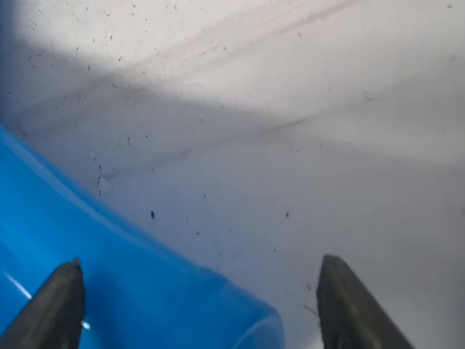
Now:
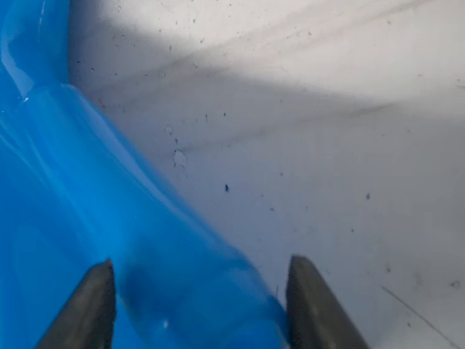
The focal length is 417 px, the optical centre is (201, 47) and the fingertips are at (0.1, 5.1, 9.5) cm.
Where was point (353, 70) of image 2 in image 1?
[268, 85]
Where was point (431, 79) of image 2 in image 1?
[340, 92]
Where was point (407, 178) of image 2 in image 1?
[322, 193]
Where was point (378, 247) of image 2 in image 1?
[299, 265]
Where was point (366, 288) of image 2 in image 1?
[290, 308]
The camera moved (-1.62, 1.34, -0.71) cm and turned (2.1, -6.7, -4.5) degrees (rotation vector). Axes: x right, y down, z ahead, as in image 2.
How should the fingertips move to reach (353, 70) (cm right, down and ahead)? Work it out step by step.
In image 1: (268, 85)
Lens distortion: small
Corrected for the turn = (268, 85) rotated by (-2.1, 6.7, 4.5) degrees = (316, 109)
Parallax in y = 109 - 70 = 39 px
Pixels from centre = 109 - 47 = 62 px
Depth = (focal length * move down - pixels from centre * move ahead) / parallax = (417 * 1.34 - 62 * (-0.71)) / 39 = (558.78 - (-44.02)) / 39 = 602.8 / 39 = 15.5 cm
Right of the camera = (x - centre x) * depth / focal length = (353 - 201) * 15.5 / 417 = 5.6 cm
Down from the camera = (y - centre y) * depth / focal length = (70 - 47) * 15.5 / 417 = 0.9 cm
From the fingertips = (right, down, depth) - fingertips = (5.6, 0.9, 15.5) - (0.1, 5.1, 9.5) = (5.5, -4.2, 6.0) cm
Between the fingers? no
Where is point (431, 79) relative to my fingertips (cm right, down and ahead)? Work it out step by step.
In image 1: (340, 92)
Lens distortion: small
Corrected for the turn = (340, 92) rotated by (-2.1, 6.7, 4.5) degrees = (393, 123)
Parallax in y = 123 - 79 = 44 px
Pixels from centre = 123 - 47 = 76 px
Depth = (focal length * move down - pixels from centre * move ahead) / parallax = (417 * 1.34 - 76 * (-0.71)) / 44 = (558.78 - (-53.96)) / 44 = 612.74 / 44 = 13.9 cm
Right of the camera = (x - centre x) * depth / focal length = (431 - 201) * 13.9 / 417 = 7.7 cm
Down from the camera = (y - centre y) * depth / focal length = (79 - 47) * 13.9 / 417 = 1.1 cm
From the fingertips = (right, down, depth) - fingertips = (7.7, 1.1, 13.9) - (0.1, 5.1, 9.5) = (7.6, -4.0, 4.4) cm
Between the fingers? no
